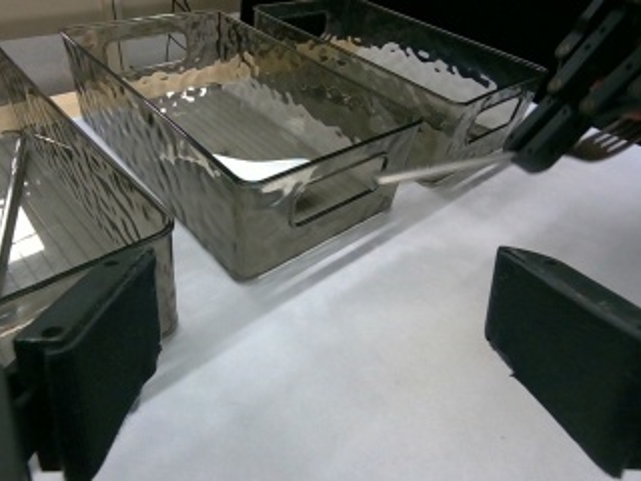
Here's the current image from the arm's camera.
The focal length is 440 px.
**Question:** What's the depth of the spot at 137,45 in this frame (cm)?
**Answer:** 38.7 centimetres

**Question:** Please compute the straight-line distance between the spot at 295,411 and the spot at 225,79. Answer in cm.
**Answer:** 36.4 centimetres

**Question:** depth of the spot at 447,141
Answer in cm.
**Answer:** 35.4 centimetres

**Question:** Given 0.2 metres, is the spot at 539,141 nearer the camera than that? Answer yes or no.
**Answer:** no

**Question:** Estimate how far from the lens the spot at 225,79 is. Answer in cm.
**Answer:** 45.5 centimetres

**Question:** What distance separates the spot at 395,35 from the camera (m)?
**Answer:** 0.516 metres

